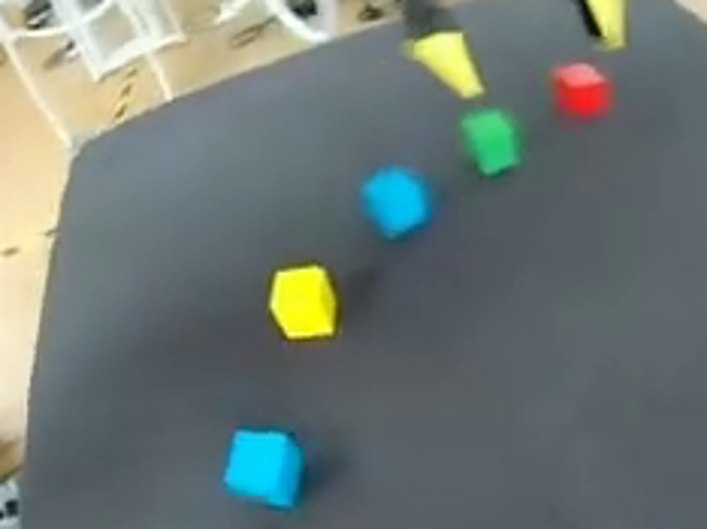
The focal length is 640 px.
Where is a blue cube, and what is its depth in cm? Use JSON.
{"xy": [264, 464], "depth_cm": 32.2}
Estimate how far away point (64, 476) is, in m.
0.374
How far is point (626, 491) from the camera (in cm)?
30.8
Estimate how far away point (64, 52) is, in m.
2.903
